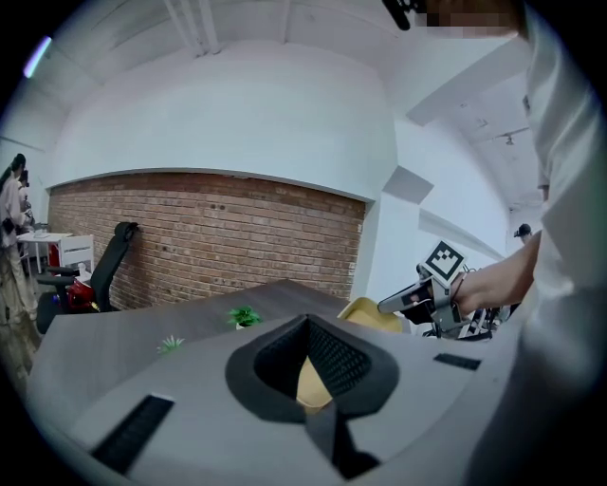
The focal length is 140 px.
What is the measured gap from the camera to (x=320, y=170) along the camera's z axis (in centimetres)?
87.4

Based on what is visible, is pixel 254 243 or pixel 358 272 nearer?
pixel 254 243

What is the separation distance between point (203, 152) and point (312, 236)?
96.2 centimetres

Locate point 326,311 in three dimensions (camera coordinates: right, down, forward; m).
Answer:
(0.109, 0.311, 0.617)

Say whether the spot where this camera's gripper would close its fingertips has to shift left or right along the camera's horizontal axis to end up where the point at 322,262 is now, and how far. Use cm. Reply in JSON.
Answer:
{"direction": "right", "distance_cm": 14.2}

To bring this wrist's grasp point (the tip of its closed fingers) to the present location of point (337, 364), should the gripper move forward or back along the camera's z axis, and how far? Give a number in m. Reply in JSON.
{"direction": "back", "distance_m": 0.044}

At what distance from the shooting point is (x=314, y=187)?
92.8 centimetres

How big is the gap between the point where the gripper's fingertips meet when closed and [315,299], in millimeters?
680

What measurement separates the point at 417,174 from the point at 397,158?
19.6 cm

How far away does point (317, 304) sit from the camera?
686 millimetres

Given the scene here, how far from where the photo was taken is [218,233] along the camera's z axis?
36.38 inches

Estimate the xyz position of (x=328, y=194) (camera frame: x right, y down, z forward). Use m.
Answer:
(0.192, -0.376, 1.032)

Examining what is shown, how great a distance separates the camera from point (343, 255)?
3.597ft

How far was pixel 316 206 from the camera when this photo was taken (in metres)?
1.027

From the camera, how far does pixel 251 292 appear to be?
27.31 inches

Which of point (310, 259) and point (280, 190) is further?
point (310, 259)

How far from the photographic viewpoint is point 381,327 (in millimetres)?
271

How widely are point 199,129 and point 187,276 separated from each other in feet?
3.533

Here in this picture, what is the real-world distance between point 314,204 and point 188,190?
3.124 ft

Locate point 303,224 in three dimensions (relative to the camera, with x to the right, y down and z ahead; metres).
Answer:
(0.006, -0.142, 1.023)

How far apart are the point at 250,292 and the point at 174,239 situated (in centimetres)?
76.8

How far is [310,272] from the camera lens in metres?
1.060

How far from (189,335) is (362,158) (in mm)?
1337

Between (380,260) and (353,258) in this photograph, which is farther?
(353,258)

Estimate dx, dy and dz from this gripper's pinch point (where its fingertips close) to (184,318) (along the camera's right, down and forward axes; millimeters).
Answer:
(-411, 200, 261)
